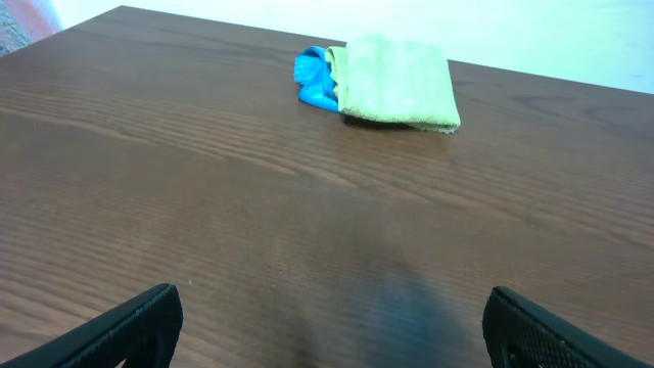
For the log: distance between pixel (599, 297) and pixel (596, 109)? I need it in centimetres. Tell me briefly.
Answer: Approximately 34.3 cm.
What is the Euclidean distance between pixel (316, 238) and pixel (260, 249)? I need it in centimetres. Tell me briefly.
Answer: ~4.7 cm
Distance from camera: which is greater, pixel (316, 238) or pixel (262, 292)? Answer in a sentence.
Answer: Pixel (316, 238) is further away.
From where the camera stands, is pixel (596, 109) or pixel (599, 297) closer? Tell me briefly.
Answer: Pixel (599, 297).
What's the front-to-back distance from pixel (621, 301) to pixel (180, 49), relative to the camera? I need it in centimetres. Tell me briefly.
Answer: 26.4 cm, approximately.
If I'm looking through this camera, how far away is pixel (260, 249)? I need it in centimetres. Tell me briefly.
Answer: Close to 27.0 cm.
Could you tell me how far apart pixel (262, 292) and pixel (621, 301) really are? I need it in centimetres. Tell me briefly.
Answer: Around 28.0 cm, point to point.
